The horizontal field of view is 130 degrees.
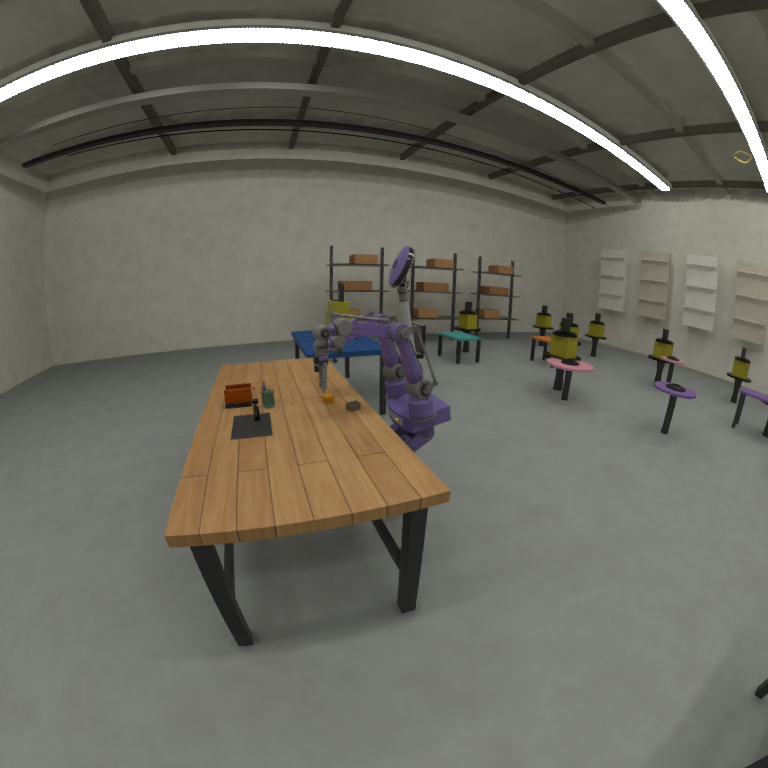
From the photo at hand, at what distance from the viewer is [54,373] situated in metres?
5.311

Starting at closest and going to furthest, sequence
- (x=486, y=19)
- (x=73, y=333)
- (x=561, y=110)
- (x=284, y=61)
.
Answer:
(x=486, y=19)
(x=284, y=61)
(x=561, y=110)
(x=73, y=333)

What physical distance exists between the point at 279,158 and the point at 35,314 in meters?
7.531

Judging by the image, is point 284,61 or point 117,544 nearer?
point 117,544

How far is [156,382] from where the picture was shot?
15.764 feet

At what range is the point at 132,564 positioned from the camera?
1402mm

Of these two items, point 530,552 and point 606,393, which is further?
point 606,393

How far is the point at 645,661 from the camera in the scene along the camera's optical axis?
0.836 metres

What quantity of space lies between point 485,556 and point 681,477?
228.5cm

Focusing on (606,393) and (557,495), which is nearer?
(557,495)

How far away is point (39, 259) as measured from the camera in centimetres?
498.9

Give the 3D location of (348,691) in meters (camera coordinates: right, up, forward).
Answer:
(-0.142, -1.230, 0.948)

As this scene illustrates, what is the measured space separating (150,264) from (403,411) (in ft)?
26.413

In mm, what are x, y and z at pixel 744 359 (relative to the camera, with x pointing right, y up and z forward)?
(6849, 465, 3752)

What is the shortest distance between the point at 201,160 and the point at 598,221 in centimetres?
1239.3

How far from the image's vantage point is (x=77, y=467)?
86.72 inches

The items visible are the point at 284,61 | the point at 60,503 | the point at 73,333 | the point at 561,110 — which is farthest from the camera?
the point at 73,333

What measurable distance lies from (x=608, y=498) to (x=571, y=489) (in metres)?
0.326

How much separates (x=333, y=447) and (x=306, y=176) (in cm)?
829.2

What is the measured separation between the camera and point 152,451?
269.5 cm

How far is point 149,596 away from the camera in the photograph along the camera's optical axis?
122.9 centimetres

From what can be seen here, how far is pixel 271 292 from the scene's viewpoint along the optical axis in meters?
7.922

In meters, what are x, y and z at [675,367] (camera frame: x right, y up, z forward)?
(8.022, 0.454, 6.847)
